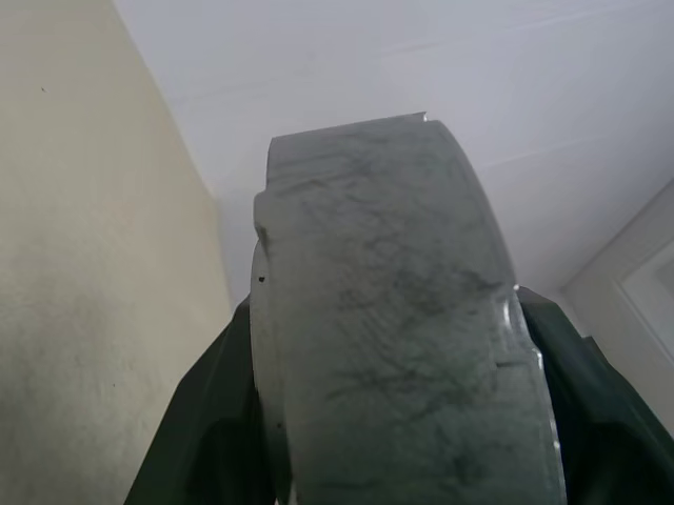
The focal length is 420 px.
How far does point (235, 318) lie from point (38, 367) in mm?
133

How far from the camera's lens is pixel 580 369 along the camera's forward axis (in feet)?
0.20

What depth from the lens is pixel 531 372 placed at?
0.06 metres

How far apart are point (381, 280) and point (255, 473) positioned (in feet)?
0.12

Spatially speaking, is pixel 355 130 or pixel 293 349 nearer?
pixel 293 349

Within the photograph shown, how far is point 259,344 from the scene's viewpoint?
0.06 metres

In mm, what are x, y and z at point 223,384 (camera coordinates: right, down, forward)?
(-17, 20, 63)

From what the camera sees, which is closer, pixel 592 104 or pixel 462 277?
pixel 462 277

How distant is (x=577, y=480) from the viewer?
2.45 inches

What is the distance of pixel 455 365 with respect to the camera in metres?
0.06

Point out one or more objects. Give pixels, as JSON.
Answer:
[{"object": "scuffed grey wall", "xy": [442, 84]}]

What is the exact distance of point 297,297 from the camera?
6.2 cm

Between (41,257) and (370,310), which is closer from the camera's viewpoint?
(370,310)

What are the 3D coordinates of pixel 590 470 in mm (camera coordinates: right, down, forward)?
(37, 32, 60)

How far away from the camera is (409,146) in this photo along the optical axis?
76 mm

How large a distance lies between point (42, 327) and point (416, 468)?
178mm

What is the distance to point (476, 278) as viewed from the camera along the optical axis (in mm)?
62

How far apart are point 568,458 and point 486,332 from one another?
0.03 meters
